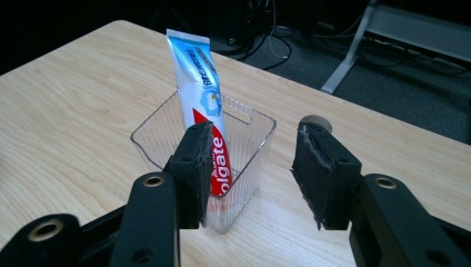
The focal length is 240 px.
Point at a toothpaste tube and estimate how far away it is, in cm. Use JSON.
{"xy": [197, 77], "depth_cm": 22.4}
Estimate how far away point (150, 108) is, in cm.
39.7
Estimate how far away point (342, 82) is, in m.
1.45
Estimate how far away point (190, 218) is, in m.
0.08
